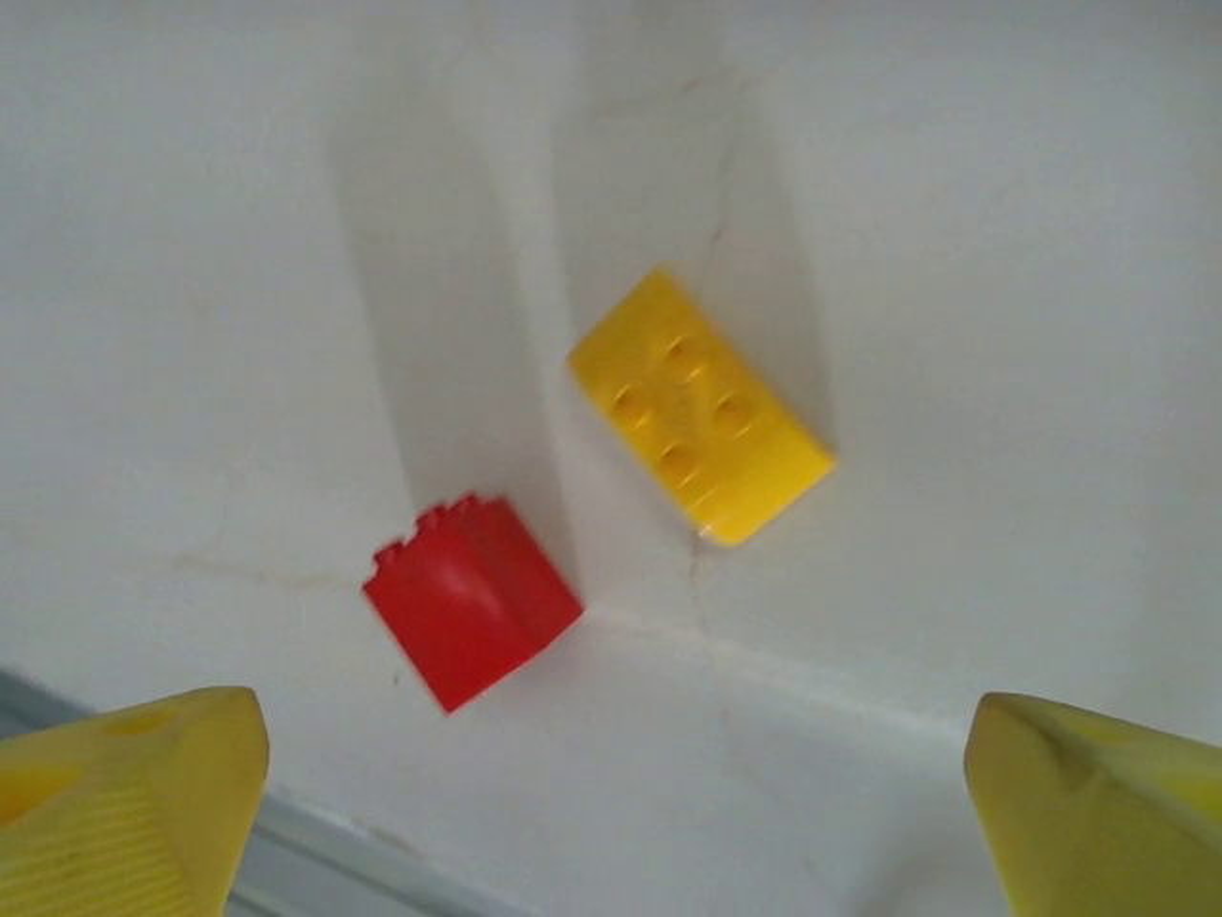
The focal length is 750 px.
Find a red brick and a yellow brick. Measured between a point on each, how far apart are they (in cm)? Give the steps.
Red brick: at (472, 602), depth ≈ 17.7 cm
Yellow brick: at (701, 405), depth ≈ 16.3 cm
Offset in the image plane ≈ 6.9 cm
Depth offset = 17.7 - 16.3 = 1.4 cm
Straight-line distance = √(offset in the image plane² + depth offset²) = √(6.9² + 1.4²) = 7.0 cm
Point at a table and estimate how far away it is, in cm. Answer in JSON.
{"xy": [955, 230], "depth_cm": 16.1}
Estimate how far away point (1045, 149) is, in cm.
15.4
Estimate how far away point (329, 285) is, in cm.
21.1
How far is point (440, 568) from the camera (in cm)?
17.8
